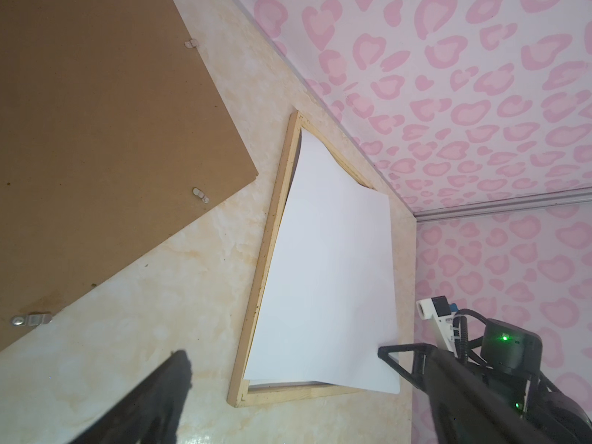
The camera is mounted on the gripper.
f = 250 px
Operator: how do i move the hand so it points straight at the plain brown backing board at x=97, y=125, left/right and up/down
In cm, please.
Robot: Just 20.2 cm to the left and 5.7 cm up.
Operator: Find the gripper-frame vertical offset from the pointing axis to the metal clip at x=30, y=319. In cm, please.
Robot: The up/down offset of the metal clip at x=30, y=319 from the tool axis, in the gripper frame, is 6.7 cm down.
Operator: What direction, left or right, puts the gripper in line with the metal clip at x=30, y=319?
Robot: I'd say left.
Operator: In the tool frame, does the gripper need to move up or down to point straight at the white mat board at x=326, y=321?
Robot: In gripper coordinates, pointing straight at the white mat board at x=326, y=321 requires the gripper to move down.
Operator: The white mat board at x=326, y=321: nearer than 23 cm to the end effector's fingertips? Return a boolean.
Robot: false
